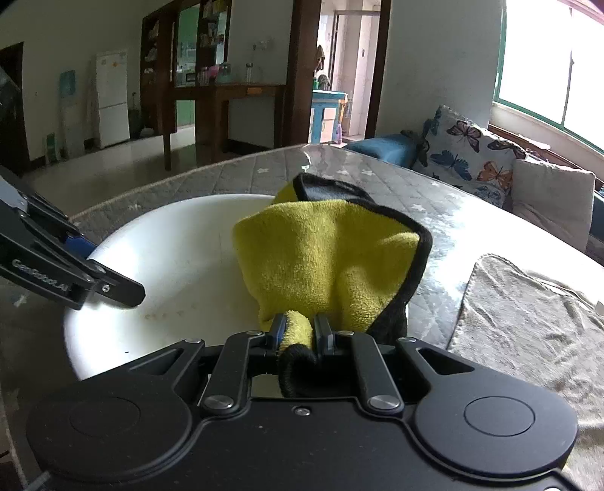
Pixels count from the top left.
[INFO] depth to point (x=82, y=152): 117.6 in
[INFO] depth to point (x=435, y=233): 12.8 in
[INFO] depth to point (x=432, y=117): 60.6 in
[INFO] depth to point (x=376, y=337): 4.8 in
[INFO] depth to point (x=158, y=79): 121.0 in
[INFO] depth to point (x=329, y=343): 3.9 in
